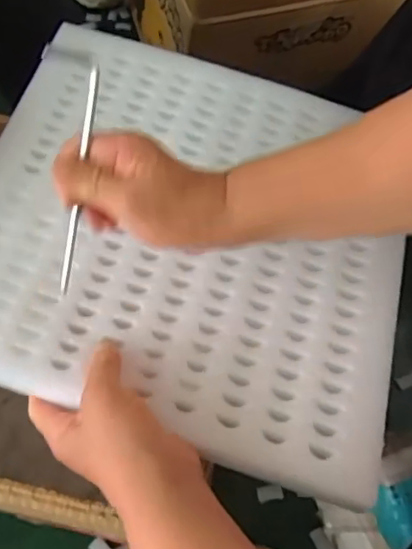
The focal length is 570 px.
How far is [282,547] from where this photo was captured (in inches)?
26.21

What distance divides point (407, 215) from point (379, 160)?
0.134ft

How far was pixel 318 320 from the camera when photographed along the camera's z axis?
0.426 meters

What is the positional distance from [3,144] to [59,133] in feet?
0.160

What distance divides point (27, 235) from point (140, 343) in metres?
0.126

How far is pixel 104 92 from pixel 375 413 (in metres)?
0.338

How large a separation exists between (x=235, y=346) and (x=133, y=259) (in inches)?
4.02

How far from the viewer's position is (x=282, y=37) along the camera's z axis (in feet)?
2.558

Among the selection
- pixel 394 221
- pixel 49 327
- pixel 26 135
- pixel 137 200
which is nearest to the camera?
pixel 137 200

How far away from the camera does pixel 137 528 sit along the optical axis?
0.303m

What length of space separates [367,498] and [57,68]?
0.414 metres

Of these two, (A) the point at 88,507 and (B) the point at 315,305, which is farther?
(B) the point at 315,305

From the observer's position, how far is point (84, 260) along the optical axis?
43.5 cm

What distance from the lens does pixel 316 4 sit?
2.436ft

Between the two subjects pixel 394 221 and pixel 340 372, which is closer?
pixel 394 221

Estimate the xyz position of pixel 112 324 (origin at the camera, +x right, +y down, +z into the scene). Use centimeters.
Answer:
(-6.9, 3.6, 41.3)

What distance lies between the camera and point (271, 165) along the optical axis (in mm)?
361

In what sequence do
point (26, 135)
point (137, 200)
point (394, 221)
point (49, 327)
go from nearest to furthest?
point (137, 200) < point (394, 221) < point (49, 327) < point (26, 135)

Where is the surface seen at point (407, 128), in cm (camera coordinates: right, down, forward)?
(11.6, -8.6, 34.4)

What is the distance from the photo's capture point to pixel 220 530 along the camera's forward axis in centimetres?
30.9

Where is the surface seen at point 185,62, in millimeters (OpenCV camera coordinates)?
(-20, -196, 518)

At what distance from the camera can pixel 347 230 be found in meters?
0.378

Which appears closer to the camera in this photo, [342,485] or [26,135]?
[342,485]
